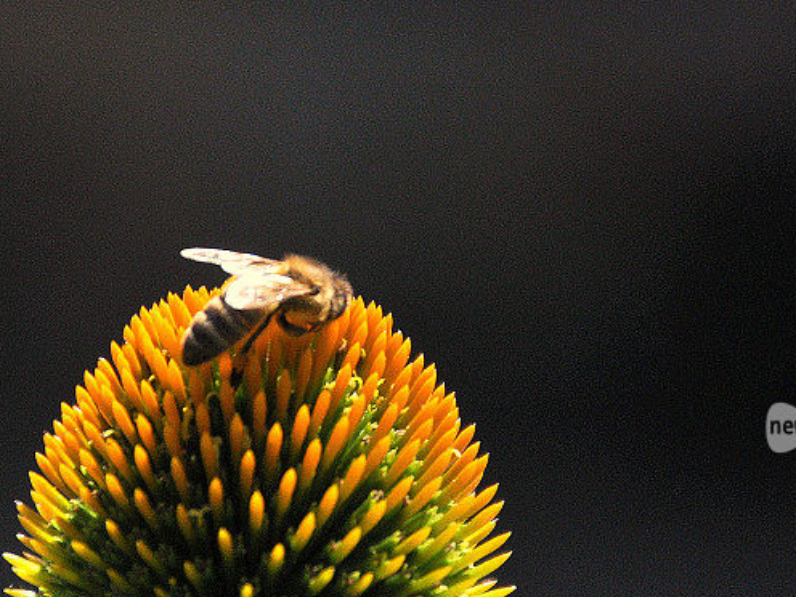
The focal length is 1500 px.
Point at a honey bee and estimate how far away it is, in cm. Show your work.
Pixel: (262, 300)
Edges: (182, 337), (345, 278)
Size in the image = √((345 − 182)² + (337 − 278)²) = 173 px
Actual size ≈ 1.3 cm
Depth = focal length × actual size ÷ size in the image = 1500 × 1.3 ÷ 173 = 11.3 cm
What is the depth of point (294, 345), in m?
0.113
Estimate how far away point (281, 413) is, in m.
0.111
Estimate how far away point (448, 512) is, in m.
0.116
